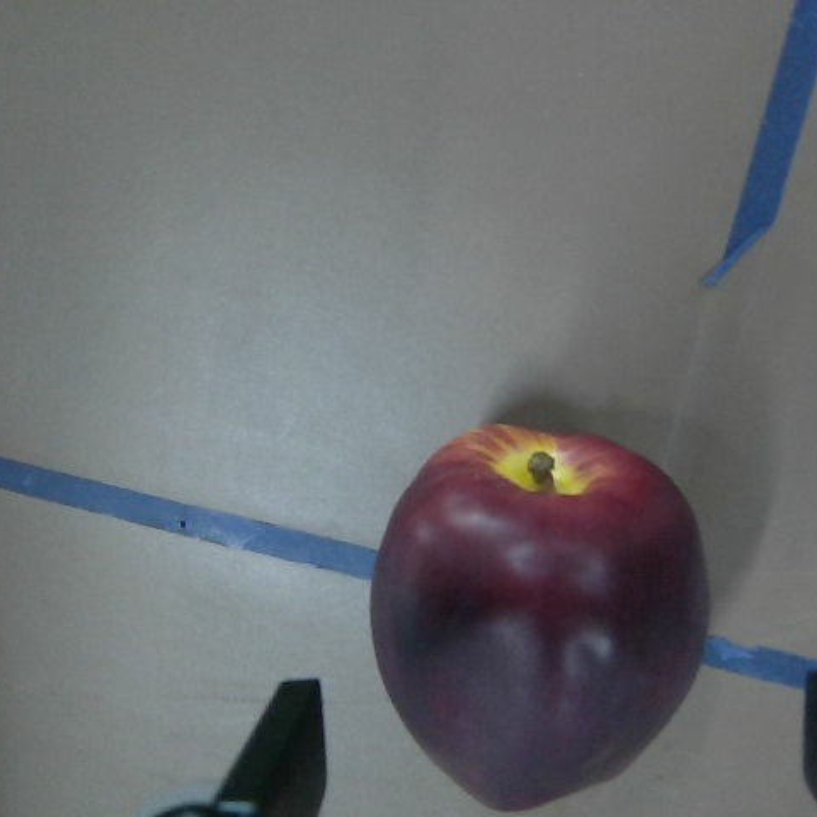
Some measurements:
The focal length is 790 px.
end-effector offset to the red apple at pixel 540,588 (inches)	left 0.1 / up 0.8 / forward 0.0
